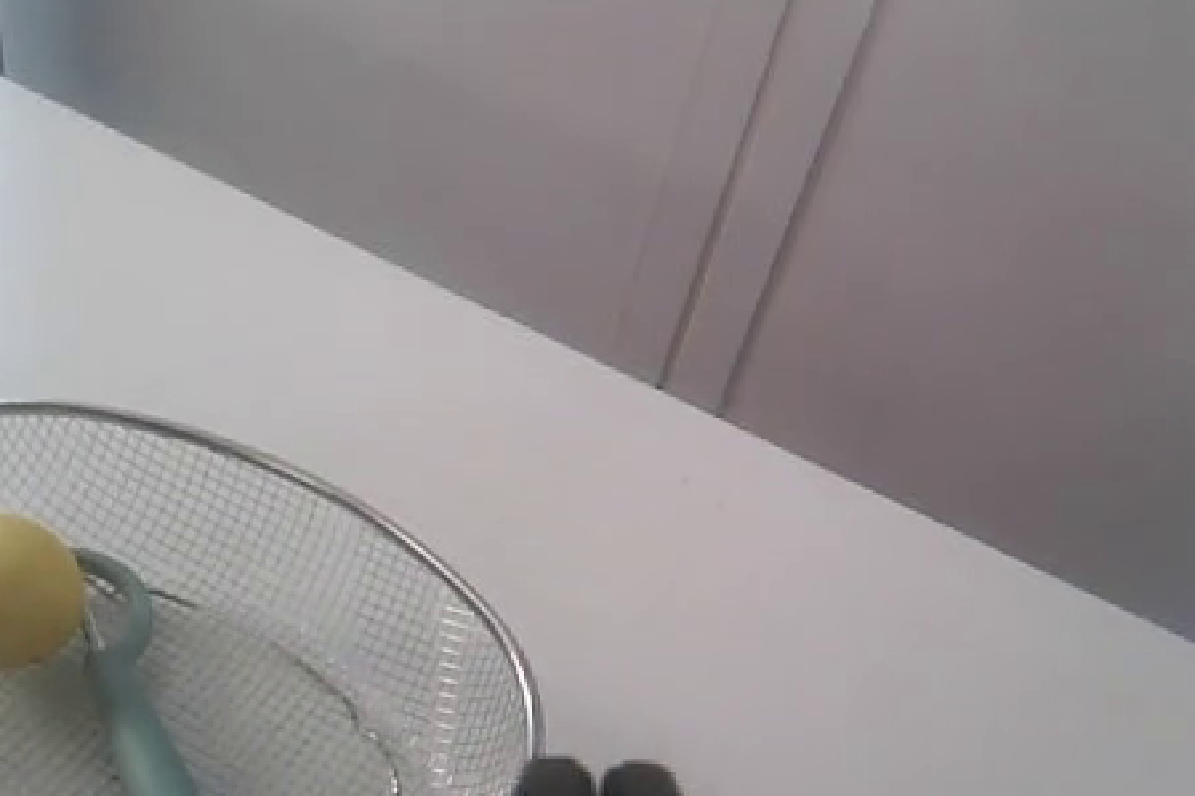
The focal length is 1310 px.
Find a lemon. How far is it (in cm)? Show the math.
Location: (1, 581)
Edge pixels: (2, 512), (2, 666)
Size in the image = 666 - 512 = 154 px
True size ~ 5.9 cm
Distance from the camera = focal length * true size / size in the image = 1310 * 5.9 / 154 = 50.2 cm
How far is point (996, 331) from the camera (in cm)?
115.7
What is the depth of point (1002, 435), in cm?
121.9
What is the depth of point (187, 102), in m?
1.410
